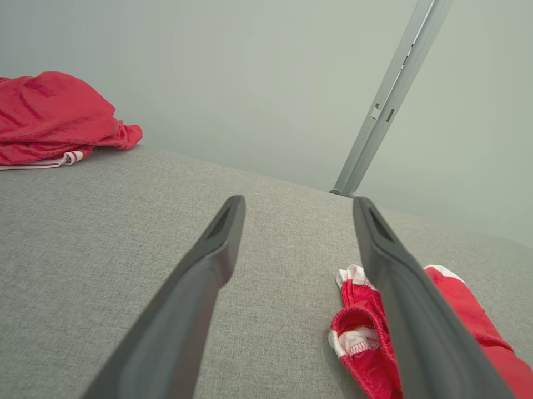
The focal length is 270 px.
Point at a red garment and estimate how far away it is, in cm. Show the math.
Position in the image: (36, 121)
Edge pixels: (31, 77), (39, 167)
Apparent size = √((39 - 31)² + (167 - 77)²) = 90 px
Real size ≈ 10.4 cm
Distance from the camera = focal length × real size / apparent size = 270 × 10.4 / 90 = 31.2 cm
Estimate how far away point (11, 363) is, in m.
0.151
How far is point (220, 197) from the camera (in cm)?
35.2
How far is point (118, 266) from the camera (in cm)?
22.4
